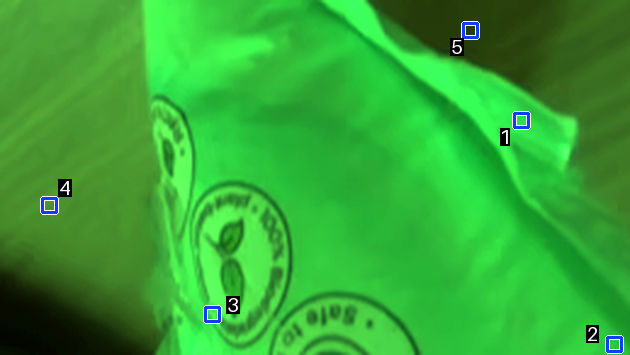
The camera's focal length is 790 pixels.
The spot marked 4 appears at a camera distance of 162 millimetres.
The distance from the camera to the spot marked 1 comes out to 71 millimetres.
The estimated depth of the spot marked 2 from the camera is 65 millimetres.
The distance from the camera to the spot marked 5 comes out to 116 millimetres.
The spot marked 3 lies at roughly 79 millimetres from the camera.
